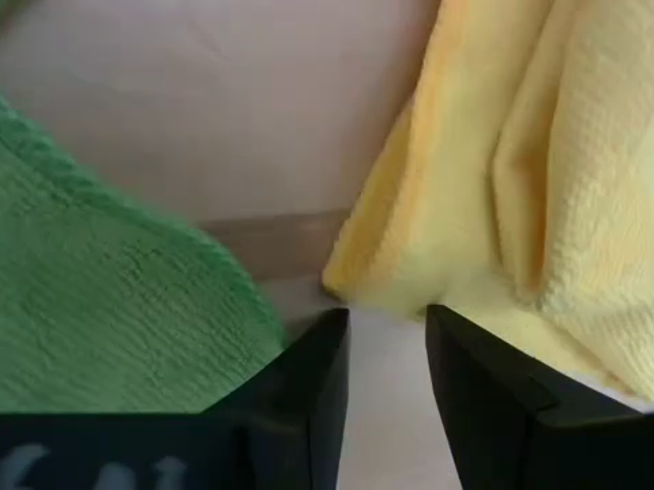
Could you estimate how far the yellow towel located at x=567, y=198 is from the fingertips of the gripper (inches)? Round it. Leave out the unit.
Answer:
2
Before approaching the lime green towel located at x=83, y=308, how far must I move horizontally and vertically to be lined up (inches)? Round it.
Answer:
2 to the left / 1 up
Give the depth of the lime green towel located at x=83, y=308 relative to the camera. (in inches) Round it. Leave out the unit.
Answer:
3
